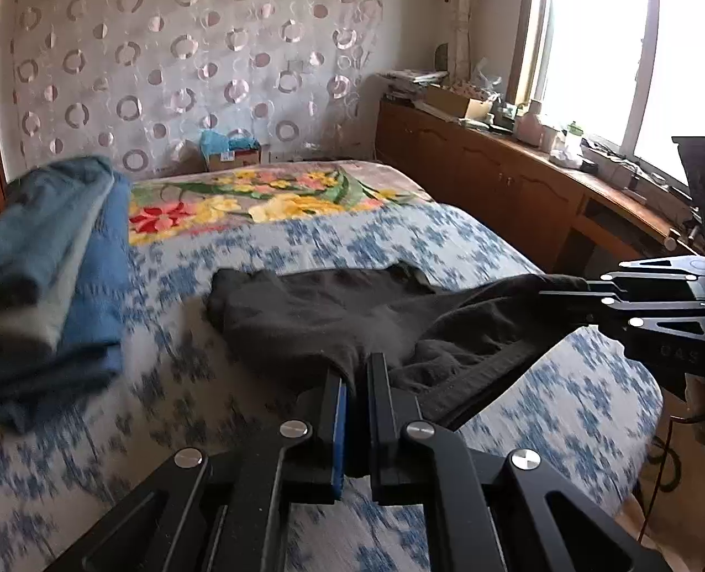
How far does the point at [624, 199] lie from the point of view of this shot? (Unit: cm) 103.3cm
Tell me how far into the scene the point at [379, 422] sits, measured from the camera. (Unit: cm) 7.9cm
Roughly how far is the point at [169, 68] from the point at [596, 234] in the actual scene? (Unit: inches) 84.9in
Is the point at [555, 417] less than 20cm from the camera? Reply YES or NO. NO
